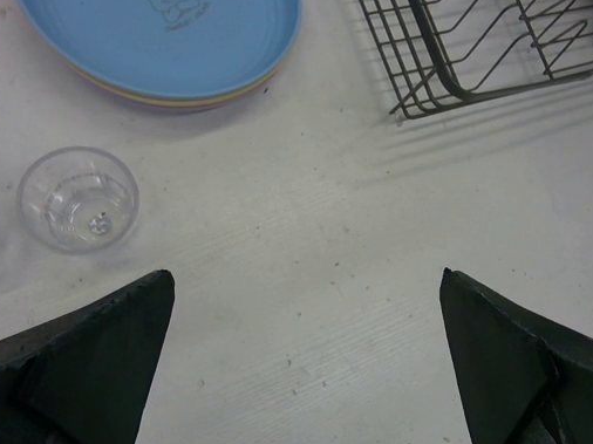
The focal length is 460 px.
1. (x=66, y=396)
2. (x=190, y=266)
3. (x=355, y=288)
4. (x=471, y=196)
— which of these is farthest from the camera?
(x=471, y=196)

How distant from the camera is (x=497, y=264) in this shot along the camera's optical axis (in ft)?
1.323

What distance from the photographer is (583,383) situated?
72 millimetres

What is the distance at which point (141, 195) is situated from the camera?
0.343 metres

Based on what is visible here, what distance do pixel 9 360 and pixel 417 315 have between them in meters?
0.336

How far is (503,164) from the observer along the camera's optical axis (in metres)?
0.425

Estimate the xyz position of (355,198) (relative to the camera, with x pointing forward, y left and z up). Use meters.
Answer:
(0.383, -0.050, 0.020)

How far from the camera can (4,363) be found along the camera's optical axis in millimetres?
80

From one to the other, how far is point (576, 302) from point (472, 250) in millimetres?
121

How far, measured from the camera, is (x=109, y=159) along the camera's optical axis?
335mm

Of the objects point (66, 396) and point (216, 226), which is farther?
point (216, 226)

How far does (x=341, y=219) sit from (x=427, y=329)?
0.384 ft

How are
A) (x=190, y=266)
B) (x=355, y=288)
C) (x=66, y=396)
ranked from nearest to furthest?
(x=66, y=396), (x=190, y=266), (x=355, y=288)

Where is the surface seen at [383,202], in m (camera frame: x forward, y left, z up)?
(0.388, -0.075, 0.017)

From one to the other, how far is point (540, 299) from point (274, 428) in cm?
26.5

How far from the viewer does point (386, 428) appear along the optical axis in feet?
1.155

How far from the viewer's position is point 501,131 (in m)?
0.432

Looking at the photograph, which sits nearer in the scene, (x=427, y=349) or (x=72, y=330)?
(x=72, y=330)

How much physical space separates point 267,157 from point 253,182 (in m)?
0.024

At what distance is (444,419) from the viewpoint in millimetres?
364

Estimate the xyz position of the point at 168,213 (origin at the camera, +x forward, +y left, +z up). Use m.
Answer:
(0.345, 0.095, 0.006)

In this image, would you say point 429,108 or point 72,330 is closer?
point 72,330

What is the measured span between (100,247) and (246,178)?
11.7 cm
